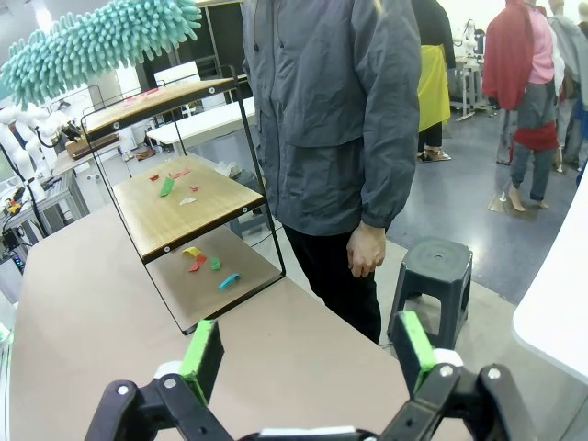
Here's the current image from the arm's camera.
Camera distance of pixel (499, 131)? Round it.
124 in
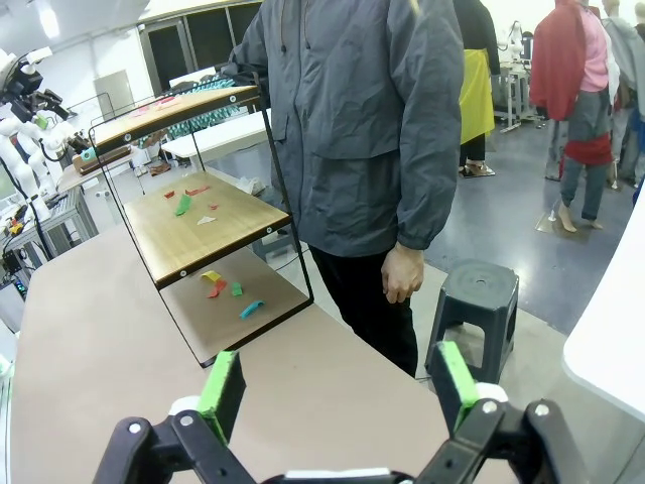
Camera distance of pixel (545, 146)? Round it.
122 in
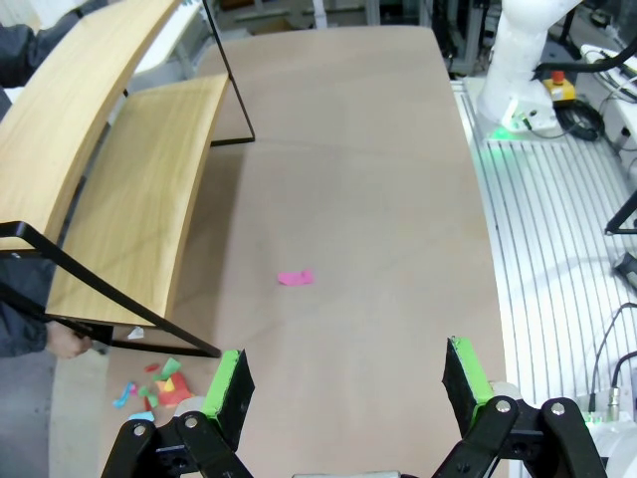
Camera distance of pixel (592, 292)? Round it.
23 in
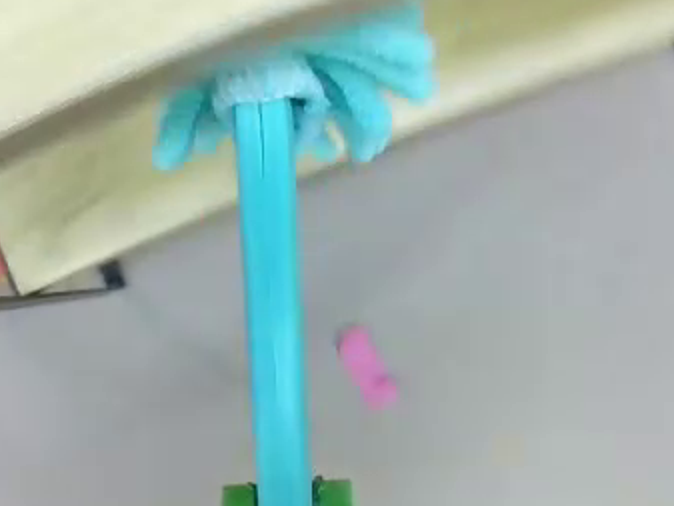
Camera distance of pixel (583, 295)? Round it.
17 in
